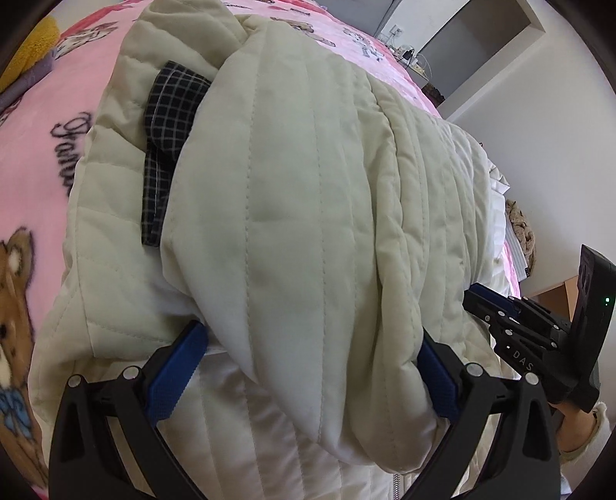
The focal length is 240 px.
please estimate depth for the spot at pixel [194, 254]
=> About 0.070 meters
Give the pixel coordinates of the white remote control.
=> I don't see the white remote control anywhere in the frame.
